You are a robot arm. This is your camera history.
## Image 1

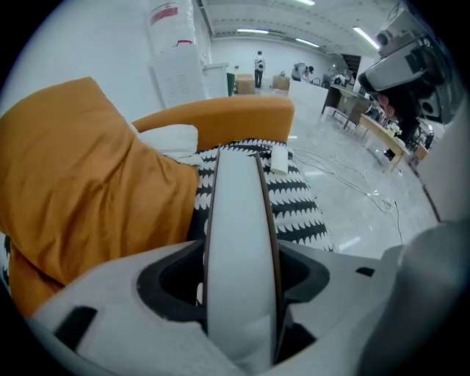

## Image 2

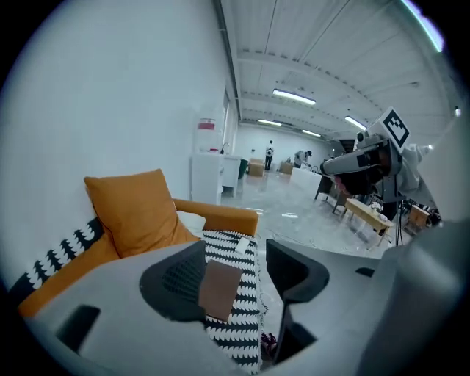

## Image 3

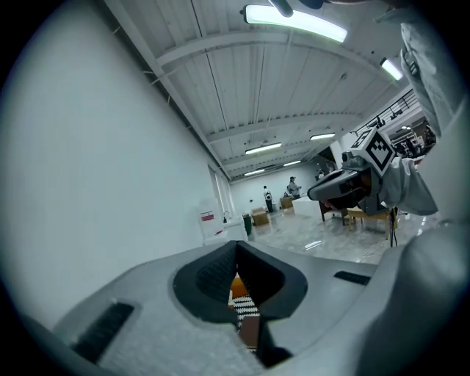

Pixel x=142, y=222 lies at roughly 21.6 inches from the camera.
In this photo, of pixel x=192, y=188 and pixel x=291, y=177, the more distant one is pixel x=291, y=177.
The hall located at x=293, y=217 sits 147.5 inches from the camera.
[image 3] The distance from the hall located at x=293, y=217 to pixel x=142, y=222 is 171.1 inches.
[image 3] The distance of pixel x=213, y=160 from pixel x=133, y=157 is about 118.4 inches.
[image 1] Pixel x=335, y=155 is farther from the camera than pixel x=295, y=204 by 26.4 inches.
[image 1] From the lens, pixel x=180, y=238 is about 7.3 inches away.
